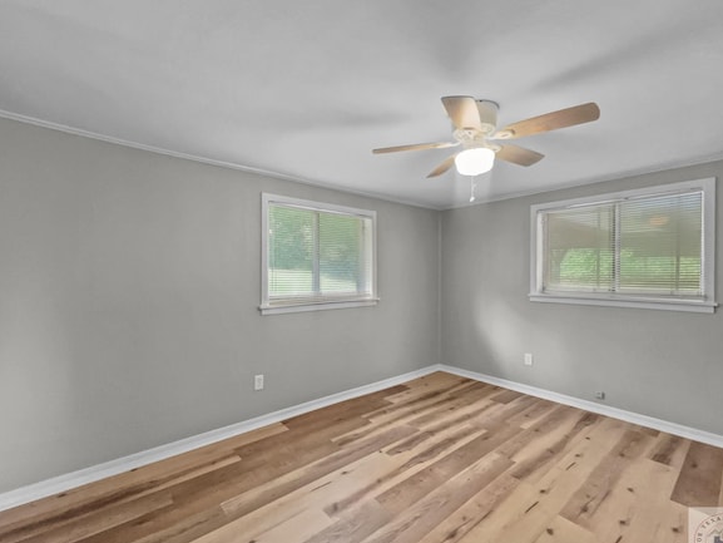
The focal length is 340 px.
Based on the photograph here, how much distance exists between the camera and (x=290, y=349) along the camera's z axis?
3.24 meters

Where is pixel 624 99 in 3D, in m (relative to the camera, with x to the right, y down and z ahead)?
(1.39, -0.91, 1.81)

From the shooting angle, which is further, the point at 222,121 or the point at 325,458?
the point at 325,458

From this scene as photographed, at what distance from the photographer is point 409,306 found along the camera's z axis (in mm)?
4376

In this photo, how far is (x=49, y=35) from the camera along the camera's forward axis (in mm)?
1316

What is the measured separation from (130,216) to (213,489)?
6.28 ft

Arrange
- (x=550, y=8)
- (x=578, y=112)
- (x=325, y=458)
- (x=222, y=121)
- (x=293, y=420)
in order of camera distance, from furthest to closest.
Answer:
(x=293, y=420), (x=325, y=458), (x=222, y=121), (x=578, y=112), (x=550, y=8)

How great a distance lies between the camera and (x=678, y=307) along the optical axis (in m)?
2.90

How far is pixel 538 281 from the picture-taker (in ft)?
12.5

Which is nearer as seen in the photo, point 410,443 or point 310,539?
point 310,539

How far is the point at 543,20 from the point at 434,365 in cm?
410

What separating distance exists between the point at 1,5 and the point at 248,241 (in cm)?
194

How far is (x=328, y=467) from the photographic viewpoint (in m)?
2.41

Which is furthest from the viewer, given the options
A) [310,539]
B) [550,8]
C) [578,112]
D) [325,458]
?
[325,458]

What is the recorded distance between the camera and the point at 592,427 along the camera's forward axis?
9.88ft

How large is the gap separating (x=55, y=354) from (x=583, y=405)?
440 cm

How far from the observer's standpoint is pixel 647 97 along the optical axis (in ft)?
5.85

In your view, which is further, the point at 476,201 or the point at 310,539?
the point at 476,201

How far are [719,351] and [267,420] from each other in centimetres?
378

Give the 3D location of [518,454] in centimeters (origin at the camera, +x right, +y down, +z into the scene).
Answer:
(118, 137, 257)

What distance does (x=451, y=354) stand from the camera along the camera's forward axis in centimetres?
463

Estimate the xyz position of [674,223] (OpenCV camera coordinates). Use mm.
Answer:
(2728, -416, 2985)

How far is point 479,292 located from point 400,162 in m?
2.21
